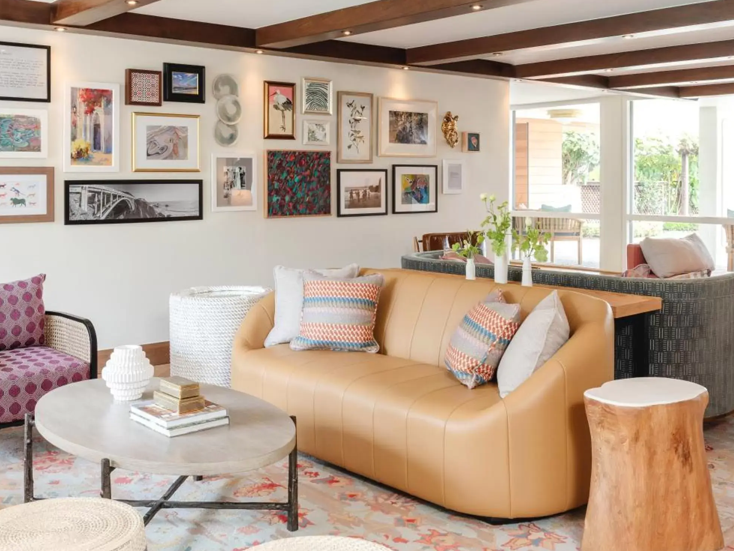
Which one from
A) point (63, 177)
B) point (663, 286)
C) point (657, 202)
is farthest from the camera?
point (657, 202)

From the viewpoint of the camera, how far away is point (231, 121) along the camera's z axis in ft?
22.9

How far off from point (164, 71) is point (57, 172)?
3.65 ft

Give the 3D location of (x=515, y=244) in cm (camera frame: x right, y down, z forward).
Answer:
(78, -16, 453)

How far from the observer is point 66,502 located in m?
2.50

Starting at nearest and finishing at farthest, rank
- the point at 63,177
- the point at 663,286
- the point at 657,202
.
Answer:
1. the point at 663,286
2. the point at 63,177
3. the point at 657,202

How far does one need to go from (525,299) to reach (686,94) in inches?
296

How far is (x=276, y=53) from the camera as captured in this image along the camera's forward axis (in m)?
7.16

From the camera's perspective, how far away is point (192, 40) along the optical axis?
6.54 meters

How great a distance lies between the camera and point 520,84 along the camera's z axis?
10438 mm

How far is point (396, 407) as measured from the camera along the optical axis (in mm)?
3657

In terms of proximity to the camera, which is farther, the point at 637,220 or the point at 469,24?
the point at 637,220

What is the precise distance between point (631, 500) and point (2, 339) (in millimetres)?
3507

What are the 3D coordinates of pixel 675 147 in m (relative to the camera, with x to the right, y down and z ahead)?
(3.88, -1.62, 10.87)

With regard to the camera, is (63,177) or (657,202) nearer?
(63,177)

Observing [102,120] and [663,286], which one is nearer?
[663,286]

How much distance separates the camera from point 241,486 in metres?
3.93

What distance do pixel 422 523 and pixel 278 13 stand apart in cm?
407

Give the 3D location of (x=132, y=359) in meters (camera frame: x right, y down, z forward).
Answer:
(-0.99, 0.36, 3.74)

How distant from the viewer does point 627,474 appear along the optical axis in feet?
9.79

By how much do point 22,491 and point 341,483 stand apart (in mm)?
1416

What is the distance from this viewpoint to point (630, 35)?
6.37 m

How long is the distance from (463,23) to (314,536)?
16.7 feet
